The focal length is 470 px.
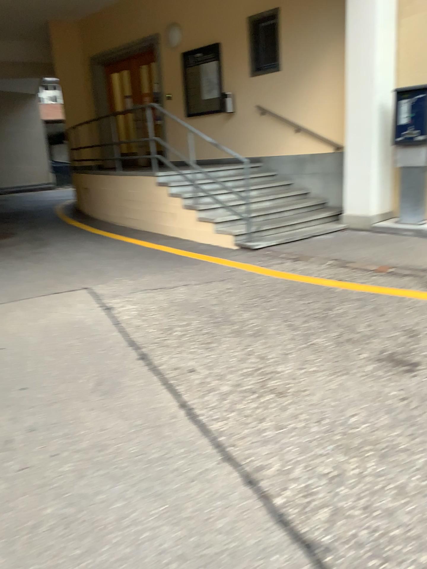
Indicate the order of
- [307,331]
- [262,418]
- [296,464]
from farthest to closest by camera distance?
1. [307,331]
2. [262,418]
3. [296,464]

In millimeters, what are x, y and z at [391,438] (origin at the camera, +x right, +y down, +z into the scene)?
(846, 755, 2227)

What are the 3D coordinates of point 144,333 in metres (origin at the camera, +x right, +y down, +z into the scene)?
(-0.50, 0.41, 3.46)

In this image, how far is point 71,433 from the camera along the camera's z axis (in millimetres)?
2357

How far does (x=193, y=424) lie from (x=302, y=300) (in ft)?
6.36

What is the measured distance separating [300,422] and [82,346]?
5.42 ft

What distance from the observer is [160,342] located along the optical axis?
331 centimetres

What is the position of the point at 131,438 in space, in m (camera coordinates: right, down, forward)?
(-0.40, 0.78, 2.30)

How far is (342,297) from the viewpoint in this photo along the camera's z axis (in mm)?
4031

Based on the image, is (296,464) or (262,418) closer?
(296,464)

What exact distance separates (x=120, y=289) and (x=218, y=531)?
9.54ft

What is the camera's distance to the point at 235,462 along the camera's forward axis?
211 cm

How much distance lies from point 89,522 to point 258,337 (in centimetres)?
180

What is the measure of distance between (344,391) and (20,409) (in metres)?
1.80

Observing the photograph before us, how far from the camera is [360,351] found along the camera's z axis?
121 inches

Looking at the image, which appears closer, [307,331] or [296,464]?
[296,464]

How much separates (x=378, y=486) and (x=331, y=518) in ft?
0.89

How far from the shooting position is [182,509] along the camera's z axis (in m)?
1.86

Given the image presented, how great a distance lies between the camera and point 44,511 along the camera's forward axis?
1886 mm

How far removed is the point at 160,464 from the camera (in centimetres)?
211

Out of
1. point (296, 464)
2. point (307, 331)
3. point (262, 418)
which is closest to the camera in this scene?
point (296, 464)

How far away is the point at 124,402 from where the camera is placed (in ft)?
8.54
